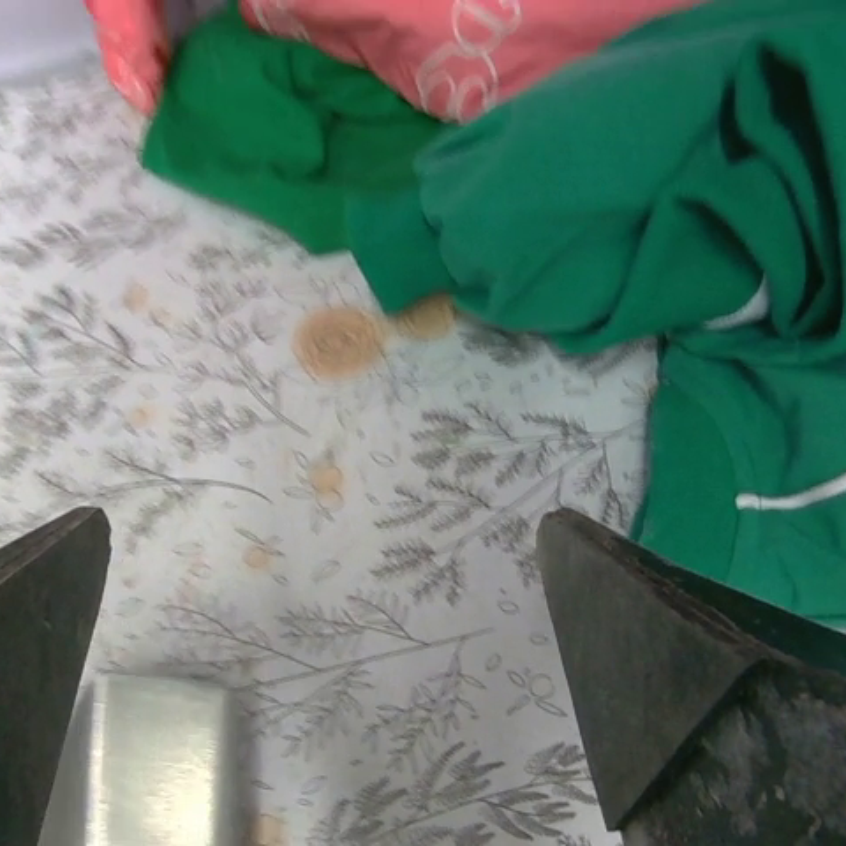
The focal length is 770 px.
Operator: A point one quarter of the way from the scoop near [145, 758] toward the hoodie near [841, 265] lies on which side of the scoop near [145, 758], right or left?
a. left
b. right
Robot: b
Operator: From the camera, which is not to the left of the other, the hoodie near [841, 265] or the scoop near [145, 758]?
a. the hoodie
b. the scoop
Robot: a
